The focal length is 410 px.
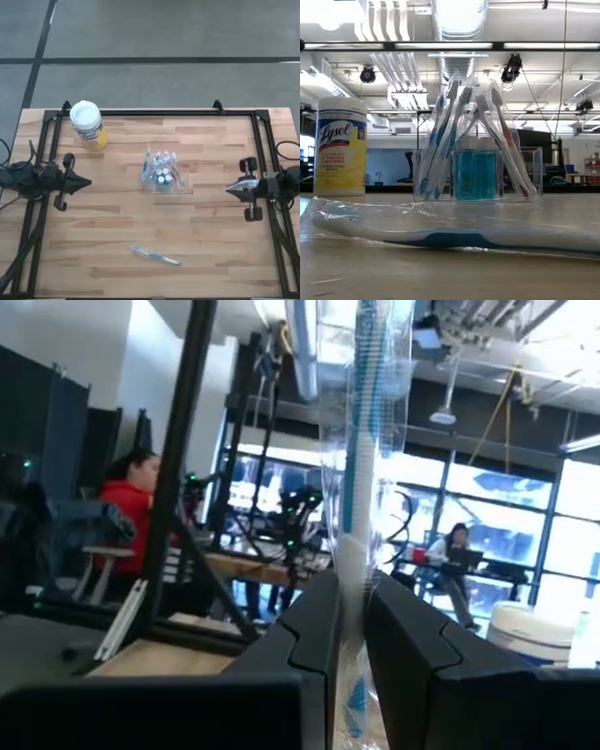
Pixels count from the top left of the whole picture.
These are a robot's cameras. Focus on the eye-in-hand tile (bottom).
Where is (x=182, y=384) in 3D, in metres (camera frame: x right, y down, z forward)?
(-0.206, -0.249, 0.726)

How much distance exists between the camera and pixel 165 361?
4.230 metres

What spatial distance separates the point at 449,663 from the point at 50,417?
3.716 m

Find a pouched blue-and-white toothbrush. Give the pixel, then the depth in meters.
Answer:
(362,463), 0.101 meters

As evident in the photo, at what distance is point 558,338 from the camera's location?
11.102ft

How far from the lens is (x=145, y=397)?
3.974 metres

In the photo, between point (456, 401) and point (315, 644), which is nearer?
point (315, 644)

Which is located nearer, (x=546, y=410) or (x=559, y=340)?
(x=559, y=340)

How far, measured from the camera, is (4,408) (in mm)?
2768

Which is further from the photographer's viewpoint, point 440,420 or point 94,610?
point 440,420

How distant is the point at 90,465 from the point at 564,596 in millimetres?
4953

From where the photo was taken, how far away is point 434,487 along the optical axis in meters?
4.472

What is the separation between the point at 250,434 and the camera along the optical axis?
3.609 metres

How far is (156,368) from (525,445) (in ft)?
13.050

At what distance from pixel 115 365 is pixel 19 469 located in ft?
11.070

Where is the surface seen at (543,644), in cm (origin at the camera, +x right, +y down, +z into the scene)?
(30.8, 15.1, 50.0)

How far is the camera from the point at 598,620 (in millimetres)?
4167

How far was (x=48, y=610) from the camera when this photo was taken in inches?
30.45
